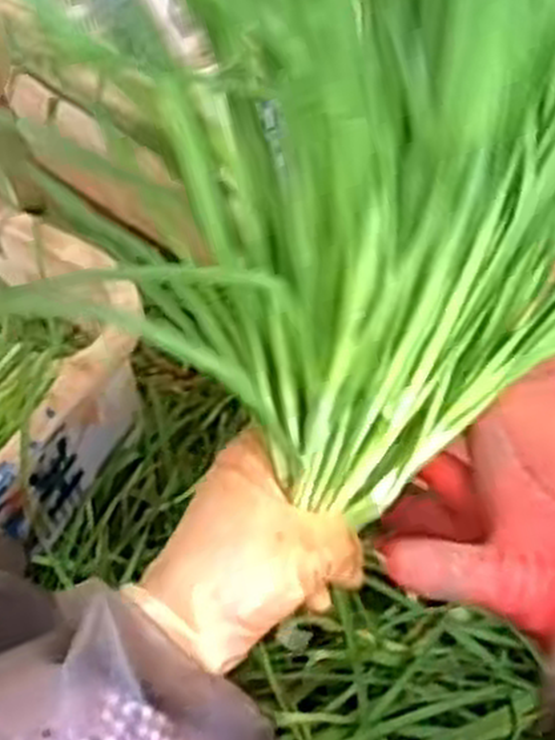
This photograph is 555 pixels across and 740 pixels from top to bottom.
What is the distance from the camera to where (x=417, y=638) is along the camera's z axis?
0.691m

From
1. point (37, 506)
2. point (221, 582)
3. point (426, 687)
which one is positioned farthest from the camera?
point (37, 506)

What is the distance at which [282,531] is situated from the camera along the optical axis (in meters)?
0.421

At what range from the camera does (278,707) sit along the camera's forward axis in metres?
0.637

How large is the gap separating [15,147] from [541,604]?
3.804ft

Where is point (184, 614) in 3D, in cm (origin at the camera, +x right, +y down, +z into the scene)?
(-3.6, 9.4, 40.0)

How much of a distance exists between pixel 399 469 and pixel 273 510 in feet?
0.228

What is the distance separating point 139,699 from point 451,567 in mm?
132

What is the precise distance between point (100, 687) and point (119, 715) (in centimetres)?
1.3

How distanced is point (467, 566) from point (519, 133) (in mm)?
200

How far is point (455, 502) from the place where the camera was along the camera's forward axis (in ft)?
1.589

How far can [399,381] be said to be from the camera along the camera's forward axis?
43.2cm

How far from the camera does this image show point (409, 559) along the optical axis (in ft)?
1.349

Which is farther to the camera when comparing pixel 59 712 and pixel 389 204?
pixel 389 204

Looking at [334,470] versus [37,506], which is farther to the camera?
[37,506]

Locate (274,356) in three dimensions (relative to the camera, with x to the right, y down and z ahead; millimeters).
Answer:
(-1, -6, 411)

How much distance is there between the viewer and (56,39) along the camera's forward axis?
1.315m

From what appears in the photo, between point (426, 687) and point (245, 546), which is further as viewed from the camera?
point (426, 687)

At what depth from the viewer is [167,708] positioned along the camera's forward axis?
384mm

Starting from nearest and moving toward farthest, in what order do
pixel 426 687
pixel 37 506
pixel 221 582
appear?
pixel 221 582, pixel 426 687, pixel 37 506

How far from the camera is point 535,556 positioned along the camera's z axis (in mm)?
425

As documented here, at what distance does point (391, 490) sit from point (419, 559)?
0.057 metres

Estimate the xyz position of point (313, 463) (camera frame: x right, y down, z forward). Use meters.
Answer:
(0.015, 0.039, 0.428)
